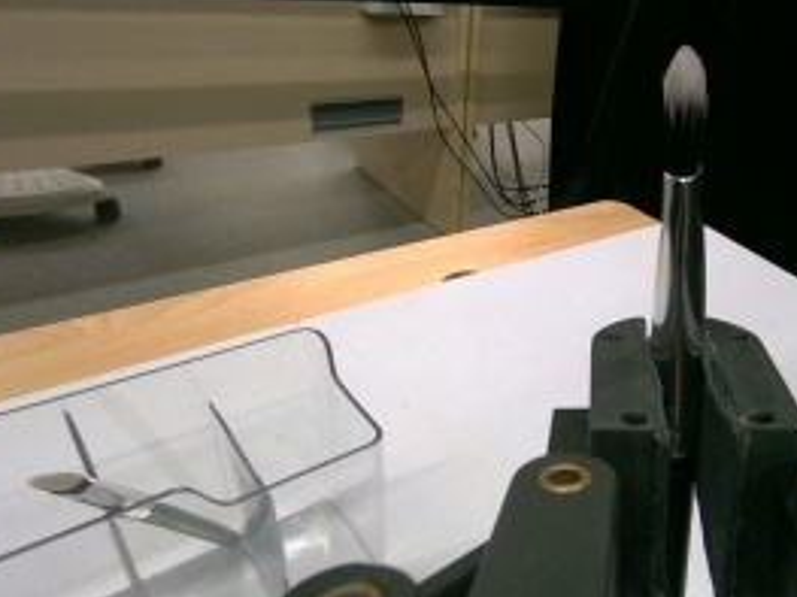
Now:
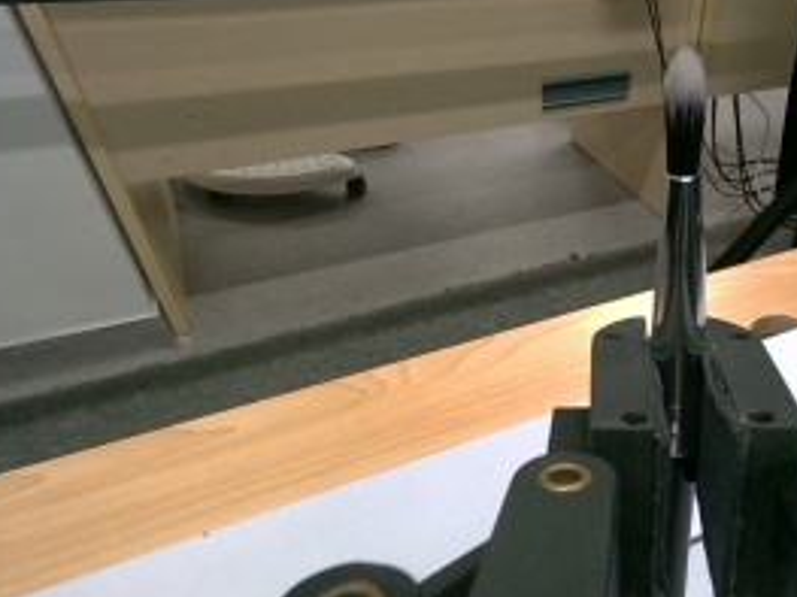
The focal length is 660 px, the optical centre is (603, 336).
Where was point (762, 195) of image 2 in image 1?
hidden
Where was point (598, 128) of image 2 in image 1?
[383, 154]
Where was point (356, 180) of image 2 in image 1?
[107, 203]
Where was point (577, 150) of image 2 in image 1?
[363, 175]
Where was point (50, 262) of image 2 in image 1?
out of view
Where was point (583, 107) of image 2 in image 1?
[357, 129]
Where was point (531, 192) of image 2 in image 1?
[312, 215]
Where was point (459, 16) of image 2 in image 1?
[212, 33]
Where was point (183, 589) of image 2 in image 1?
out of view
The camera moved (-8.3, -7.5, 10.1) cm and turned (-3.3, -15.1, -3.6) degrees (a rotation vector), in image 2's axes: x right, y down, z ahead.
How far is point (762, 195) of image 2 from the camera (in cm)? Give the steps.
Same point in image 1: hidden, so can't triangulate
Depth ≈ 188.8 cm
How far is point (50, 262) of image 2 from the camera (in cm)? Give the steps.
Same point in image 1: out of view, so can't triangulate
Depth ≈ 109.0 cm
